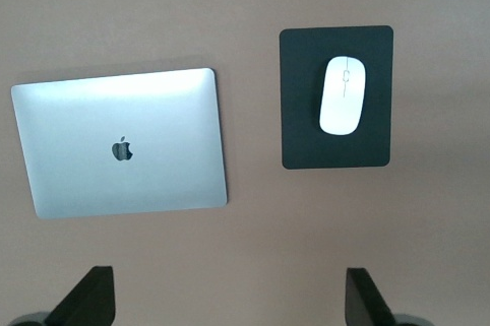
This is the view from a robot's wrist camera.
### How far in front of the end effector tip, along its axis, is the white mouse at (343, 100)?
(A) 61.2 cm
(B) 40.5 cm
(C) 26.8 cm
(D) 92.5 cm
(B) 40.5 cm

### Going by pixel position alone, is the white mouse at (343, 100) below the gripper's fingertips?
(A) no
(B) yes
(A) no

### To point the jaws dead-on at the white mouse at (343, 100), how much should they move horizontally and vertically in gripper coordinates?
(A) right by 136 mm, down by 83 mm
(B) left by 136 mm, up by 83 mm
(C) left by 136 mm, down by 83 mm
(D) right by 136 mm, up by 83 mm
(D) right by 136 mm, up by 83 mm

